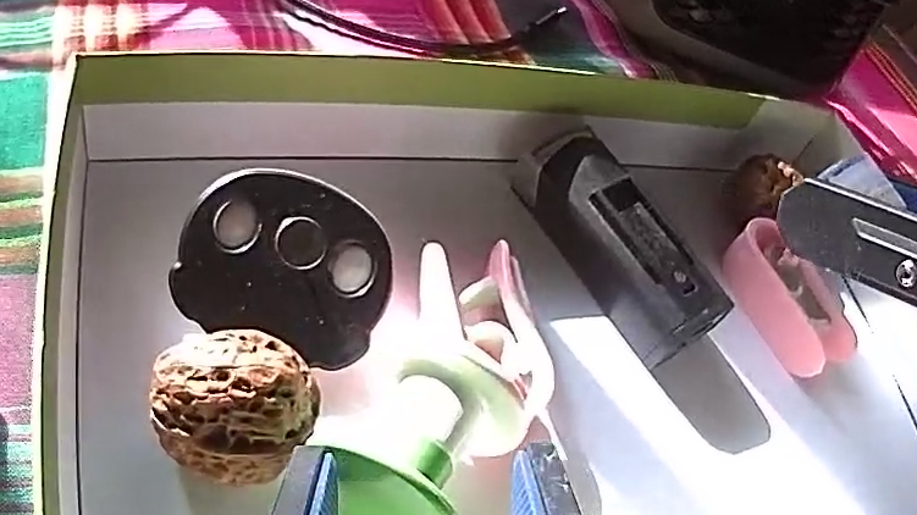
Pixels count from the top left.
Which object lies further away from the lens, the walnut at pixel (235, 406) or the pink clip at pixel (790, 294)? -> The pink clip
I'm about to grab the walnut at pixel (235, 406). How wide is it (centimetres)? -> 3.1 cm
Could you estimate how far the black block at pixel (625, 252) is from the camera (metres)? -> 0.183 m
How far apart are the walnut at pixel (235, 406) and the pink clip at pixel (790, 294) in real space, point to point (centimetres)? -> 15.2 cm
